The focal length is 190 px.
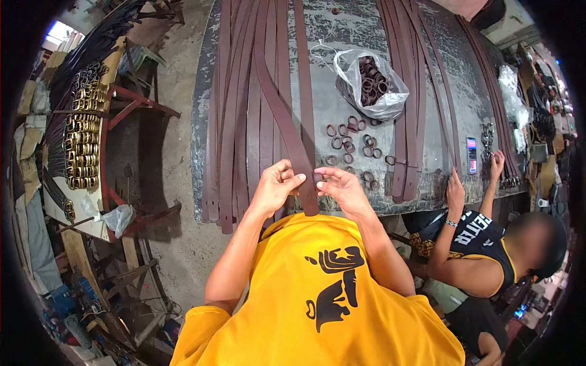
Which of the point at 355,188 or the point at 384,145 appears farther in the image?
the point at 384,145

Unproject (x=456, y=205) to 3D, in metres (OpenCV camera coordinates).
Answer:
(0.532, 0.067, 0.456)

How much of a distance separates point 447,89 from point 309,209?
28.75 inches

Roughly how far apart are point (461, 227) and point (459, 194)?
15.8cm

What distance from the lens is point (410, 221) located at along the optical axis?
0.709 meters

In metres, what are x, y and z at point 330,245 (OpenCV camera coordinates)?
(0.065, 0.115, 0.347)

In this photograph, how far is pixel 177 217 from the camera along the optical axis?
126.4 cm

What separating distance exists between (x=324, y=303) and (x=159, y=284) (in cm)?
182.1

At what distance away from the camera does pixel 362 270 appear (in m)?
0.259

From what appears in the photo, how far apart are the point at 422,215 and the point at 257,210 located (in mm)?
676

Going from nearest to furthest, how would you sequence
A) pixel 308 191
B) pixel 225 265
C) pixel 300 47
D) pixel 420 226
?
pixel 225 265 → pixel 308 191 → pixel 300 47 → pixel 420 226

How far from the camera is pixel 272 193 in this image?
330 mm

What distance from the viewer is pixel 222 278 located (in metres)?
0.306

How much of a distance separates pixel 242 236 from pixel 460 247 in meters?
0.670

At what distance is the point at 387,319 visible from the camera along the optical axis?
16.1 cm

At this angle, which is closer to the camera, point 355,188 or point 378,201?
point 355,188

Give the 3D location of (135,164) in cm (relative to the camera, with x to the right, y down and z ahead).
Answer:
(-141.4, -19.1, 118.7)

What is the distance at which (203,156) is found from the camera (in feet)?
1.659

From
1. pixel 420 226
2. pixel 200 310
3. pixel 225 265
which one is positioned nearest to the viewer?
pixel 200 310

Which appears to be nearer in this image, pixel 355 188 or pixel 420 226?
pixel 355 188

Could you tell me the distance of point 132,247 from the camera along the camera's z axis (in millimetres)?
1077

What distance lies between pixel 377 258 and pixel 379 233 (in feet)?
0.168

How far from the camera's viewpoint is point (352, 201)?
1.102 feet
